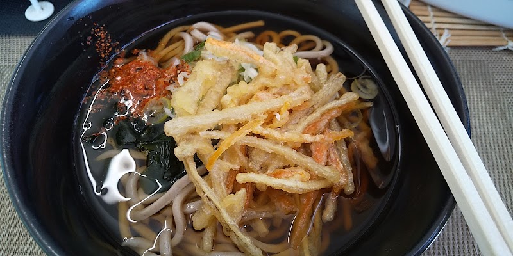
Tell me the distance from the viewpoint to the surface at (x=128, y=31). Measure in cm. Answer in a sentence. The camera is 25.2 centimetres from the surface at (x=128, y=31).
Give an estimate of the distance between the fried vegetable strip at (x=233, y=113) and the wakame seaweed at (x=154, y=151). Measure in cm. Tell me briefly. About 4.7 centimetres.
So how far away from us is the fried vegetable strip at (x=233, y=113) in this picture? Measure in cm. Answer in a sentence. The fried vegetable strip at (x=233, y=113) sits about 19.6 centimetres away.
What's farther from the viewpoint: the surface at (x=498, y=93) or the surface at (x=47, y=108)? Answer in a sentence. That's the surface at (x=498, y=93).
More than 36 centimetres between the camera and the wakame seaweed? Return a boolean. false
